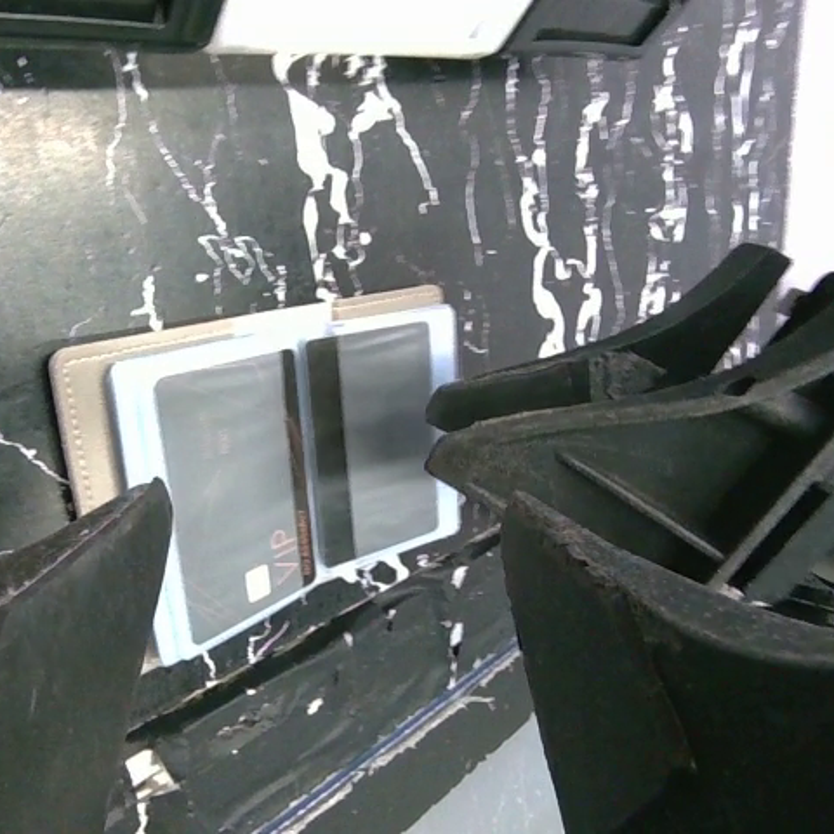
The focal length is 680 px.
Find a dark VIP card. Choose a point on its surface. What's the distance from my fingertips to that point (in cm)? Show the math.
Where the fingertips would meet: pixel (332, 508), depth ~ 14.9 cm
Dark VIP card: pixel (231, 430), depth ~ 21.1 cm
Forward = object depth - fingertip depth = 21.1 - 14.9 = 6.2 cm
Right of the fingertips ~ -3.2 cm
Down from the fingertips ~ -1.6 cm
Distance = sqrt(forward**2 + right**2 + down**2) = sqrt(6.2**2 + (-3.2)**2 + (-1.6)**2) = 7.2 cm
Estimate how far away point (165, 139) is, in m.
0.197
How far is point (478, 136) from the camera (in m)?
0.290
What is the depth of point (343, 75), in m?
0.237
